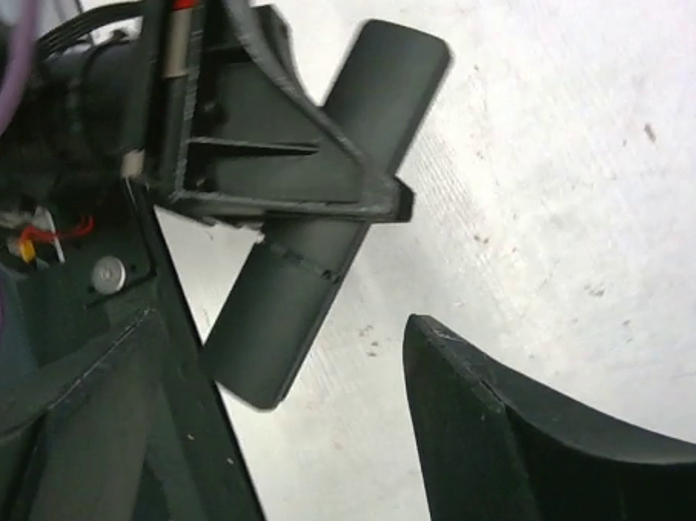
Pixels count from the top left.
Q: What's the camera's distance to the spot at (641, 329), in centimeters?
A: 40.0 cm
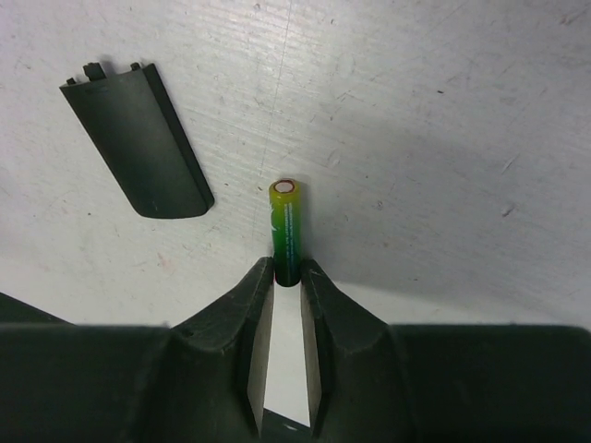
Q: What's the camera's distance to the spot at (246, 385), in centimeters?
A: 6.2 cm
